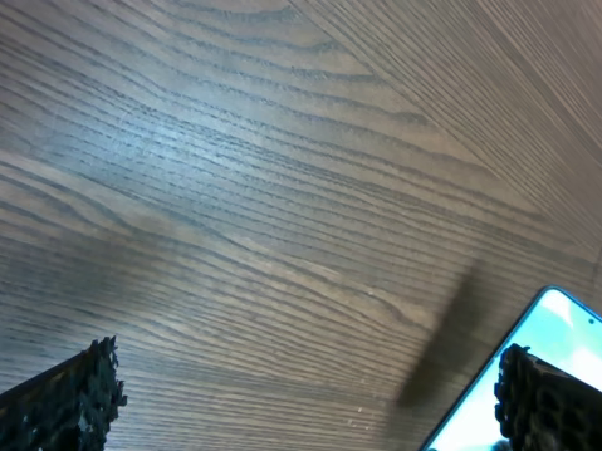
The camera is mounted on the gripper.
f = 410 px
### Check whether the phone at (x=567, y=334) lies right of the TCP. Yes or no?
Yes

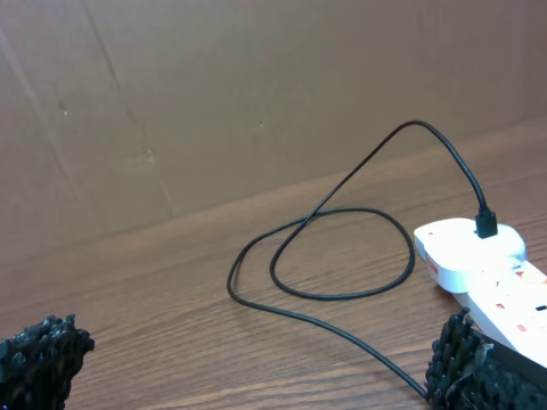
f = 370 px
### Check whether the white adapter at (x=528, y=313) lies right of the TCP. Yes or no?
Yes

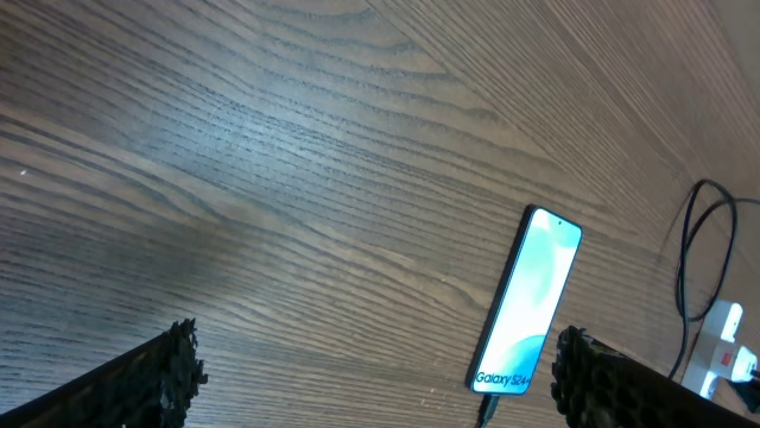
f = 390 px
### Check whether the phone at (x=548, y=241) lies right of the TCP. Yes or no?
Yes

